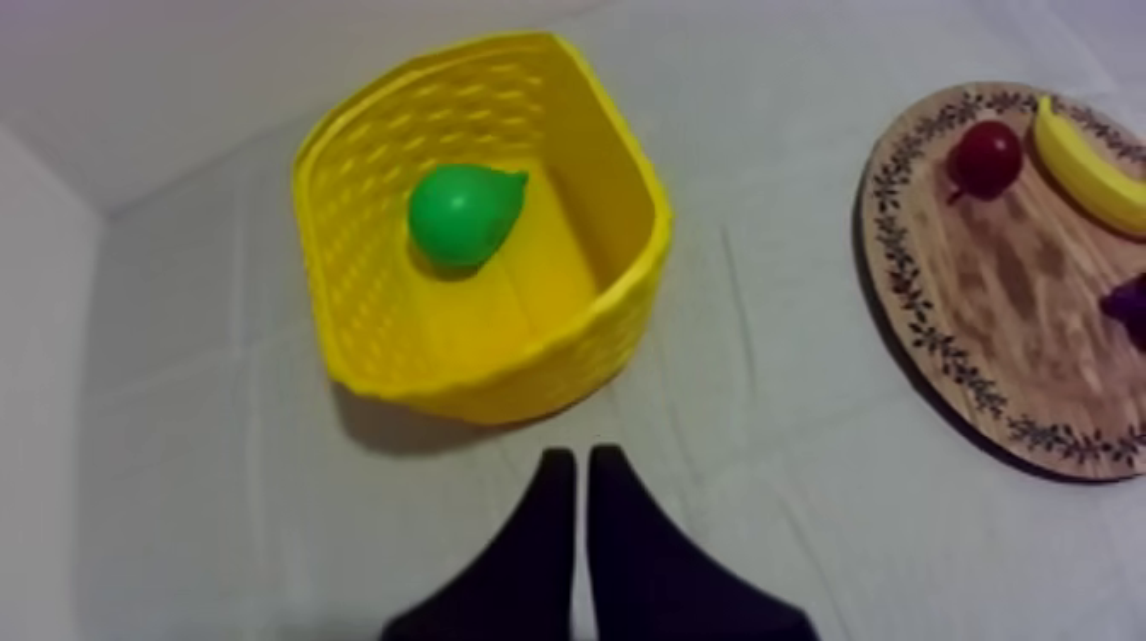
Operator: Any idea how wide the green toy pear @ (464, 212) is? Tell me briefly.
Robot: The width of the green toy pear @ (464, 212) is 7cm.
Operator: Say the depth of the yellow woven plastic basket @ (546, 350). Tell me briefly.
Robot: Seen from the camera, the yellow woven plastic basket @ (546, 350) lies at a depth of 30cm.
